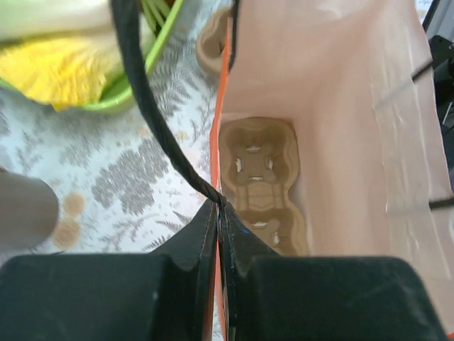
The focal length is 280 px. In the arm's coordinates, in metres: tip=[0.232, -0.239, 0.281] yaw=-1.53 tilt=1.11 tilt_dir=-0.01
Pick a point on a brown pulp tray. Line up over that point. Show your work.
Brown pulp tray: at (259, 158)
Spot straight below the gripper: (204, 226)
Gap right in the picture ≈ 0.069 m
Gap up in the picture ≈ 0.086 m
Picture right, in the arm's axes = (cos(yaw), sin(yaw)) = (cos(-1.53), sin(-1.53)) = (0.041, -0.999)
Picture up, in the arm's axes = (-sin(yaw), cos(yaw)) = (0.999, 0.041)
Move = gap right × picture right + gap up × picture up = 0.069 × (0.041, -0.999) + 0.086 × (0.999, 0.041) = (0.089, -0.065) m
Target = tip + move = (0.232, -0.239) + (0.089, -0.065) = (0.321, -0.304) m
Length of the move = √(0.089² + (-0.065)²) = 0.110 m
Lined up already (within 0.02 m)? 0.110 ≥ 0.02, so no
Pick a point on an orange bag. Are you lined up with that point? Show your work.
Orange bag: at (327, 67)
Spot straight below the gripper: (204, 226)
Gap right in the picture ≈ 0.113 m
Gap up in the picture ≈ 0.148 m
Picture right, in the arm's axes = (cos(yaw), sin(yaw)) = (cos(-1.53), sin(-1.53)) = (0.041, -0.999)
Picture up, in the arm's axes = (-sin(yaw), cos(yaw)) = (0.999, 0.041)
Move = gap right × picture right + gap up × picture up = 0.113 × (0.041, -0.999) + 0.148 × (0.999, 0.041) = (0.152, -0.107) m
Target = tip + move = (0.232, -0.239) + (0.152, -0.107) = (0.384, -0.346) m
Length of the move = √(0.152² + (-0.107)²) = 0.186 m
Lined up (within 0.02 m)? 0.186 ≥ 0.02, so no
